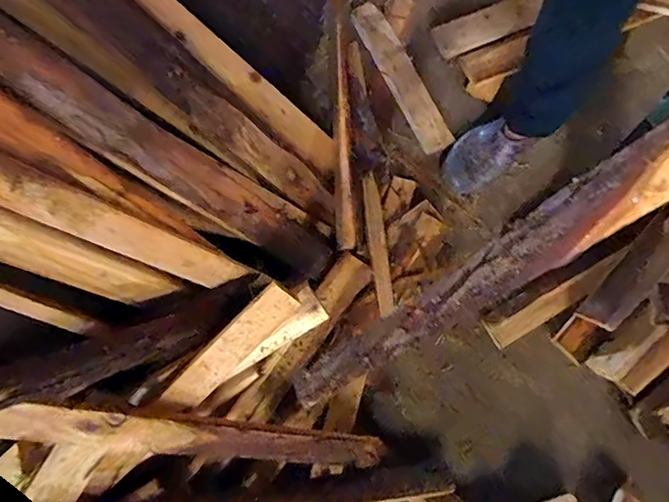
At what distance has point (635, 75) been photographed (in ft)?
2.649

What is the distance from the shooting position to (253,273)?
60.3cm

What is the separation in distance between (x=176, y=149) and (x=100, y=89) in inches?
3.51

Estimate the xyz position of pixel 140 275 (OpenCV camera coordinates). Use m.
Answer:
(-0.221, 0.028, 0.542)

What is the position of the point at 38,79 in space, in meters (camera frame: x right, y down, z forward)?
(-0.261, -0.152, 0.422)

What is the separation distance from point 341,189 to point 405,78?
25.1 centimetres

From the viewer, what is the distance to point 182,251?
54.1cm

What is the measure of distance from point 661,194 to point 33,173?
493mm

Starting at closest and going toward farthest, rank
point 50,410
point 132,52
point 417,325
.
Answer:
point 417,325 → point 50,410 → point 132,52

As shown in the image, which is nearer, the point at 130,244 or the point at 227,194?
the point at 130,244

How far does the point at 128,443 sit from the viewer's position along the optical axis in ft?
1.669

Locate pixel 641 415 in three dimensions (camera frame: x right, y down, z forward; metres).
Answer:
(0.437, 0.234, 0.653)

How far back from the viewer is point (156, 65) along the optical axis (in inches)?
21.04

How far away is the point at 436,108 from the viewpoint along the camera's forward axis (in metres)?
0.795

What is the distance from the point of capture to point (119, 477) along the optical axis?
1.851ft

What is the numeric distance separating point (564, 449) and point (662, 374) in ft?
0.579

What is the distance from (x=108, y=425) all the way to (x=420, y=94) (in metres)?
0.661

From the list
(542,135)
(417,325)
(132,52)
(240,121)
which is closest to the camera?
(417,325)

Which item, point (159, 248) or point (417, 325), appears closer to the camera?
point (417, 325)

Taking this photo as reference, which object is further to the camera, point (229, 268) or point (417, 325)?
point (229, 268)

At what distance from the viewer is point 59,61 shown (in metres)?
0.432

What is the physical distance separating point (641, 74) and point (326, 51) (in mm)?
557

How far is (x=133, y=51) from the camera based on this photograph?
51.7cm
